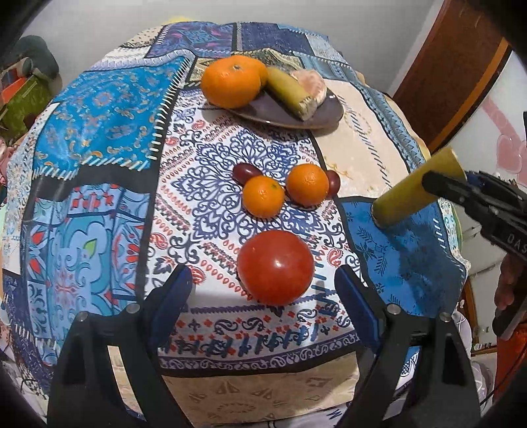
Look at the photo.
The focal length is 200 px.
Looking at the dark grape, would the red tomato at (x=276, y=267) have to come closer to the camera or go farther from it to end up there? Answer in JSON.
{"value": "farther"}
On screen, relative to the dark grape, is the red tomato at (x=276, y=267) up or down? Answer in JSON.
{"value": "down"}
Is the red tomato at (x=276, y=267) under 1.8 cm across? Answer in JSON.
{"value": false}
